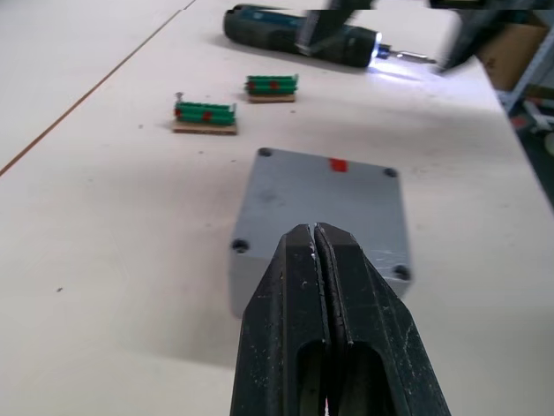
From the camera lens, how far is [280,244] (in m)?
0.080

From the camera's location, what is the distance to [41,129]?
0.264 metres

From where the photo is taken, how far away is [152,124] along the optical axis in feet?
0.918

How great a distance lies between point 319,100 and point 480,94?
19.4cm

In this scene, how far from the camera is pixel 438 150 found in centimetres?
29.8

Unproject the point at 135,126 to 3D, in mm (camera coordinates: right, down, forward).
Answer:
(-113, -65, 276)

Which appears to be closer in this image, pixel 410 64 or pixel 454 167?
pixel 454 167

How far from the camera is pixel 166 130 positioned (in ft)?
0.909

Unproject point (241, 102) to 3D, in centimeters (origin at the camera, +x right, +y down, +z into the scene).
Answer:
(-3.3, -9.6, 31.5)

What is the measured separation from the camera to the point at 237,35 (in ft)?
1.252

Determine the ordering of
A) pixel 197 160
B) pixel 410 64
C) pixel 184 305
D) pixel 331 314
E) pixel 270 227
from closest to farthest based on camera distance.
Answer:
pixel 331 314
pixel 270 227
pixel 184 305
pixel 197 160
pixel 410 64

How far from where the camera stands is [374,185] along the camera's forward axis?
17.7cm

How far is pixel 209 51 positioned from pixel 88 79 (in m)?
0.128

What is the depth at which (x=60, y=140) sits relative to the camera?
0.845 feet

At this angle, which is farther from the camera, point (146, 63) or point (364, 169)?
point (146, 63)

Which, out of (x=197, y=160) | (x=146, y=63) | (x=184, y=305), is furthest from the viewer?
(x=146, y=63)

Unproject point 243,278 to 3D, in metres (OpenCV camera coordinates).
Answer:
(-0.014, 0.030, 0.148)

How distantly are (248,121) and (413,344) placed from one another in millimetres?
259

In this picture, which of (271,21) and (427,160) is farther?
(271,21)

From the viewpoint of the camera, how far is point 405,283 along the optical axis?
138mm

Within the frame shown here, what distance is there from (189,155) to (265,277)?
8.02 inches

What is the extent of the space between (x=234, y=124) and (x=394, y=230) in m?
0.176

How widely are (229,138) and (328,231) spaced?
21.0cm
